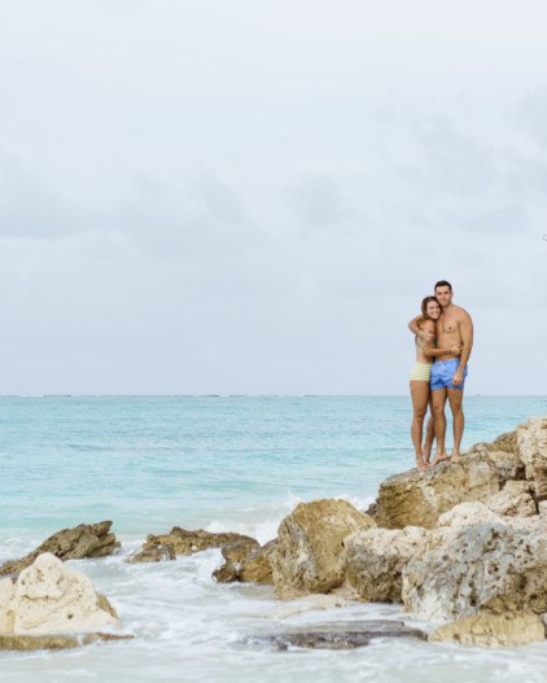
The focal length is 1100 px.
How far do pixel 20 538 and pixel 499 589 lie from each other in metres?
10.9

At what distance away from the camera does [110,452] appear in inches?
1573

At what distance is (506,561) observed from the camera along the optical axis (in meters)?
8.86

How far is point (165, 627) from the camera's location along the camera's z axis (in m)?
9.34

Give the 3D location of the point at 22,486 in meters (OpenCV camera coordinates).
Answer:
(-6.07, 3.51, 26.66)

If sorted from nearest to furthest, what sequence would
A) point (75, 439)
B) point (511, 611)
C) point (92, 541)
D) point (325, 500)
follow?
point (511, 611)
point (325, 500)
point (92, 541)
point (75, 439)

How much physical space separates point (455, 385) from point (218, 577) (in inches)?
130

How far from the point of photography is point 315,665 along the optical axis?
7756 millimetres

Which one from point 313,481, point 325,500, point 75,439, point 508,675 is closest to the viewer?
point 508,675

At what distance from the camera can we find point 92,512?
21226mm

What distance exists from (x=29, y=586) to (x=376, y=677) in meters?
3.11

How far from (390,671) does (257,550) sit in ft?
15.8

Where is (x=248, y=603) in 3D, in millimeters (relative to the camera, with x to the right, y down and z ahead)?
(-242, 2479, 10555)

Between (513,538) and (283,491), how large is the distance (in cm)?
1600

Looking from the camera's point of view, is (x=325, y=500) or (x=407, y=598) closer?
(x=407, y=598)

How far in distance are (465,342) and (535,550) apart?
3554 millimetres

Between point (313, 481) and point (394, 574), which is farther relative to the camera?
point (313, 481)

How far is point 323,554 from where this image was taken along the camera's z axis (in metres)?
10.5

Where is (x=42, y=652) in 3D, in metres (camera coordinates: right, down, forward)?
(-1.73, 2.33, 8.31)

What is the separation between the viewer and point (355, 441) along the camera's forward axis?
49.1 meters

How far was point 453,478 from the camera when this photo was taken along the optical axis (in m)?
11.6

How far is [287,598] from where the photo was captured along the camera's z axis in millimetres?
10532

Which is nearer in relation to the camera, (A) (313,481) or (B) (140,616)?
(B) (140,616)
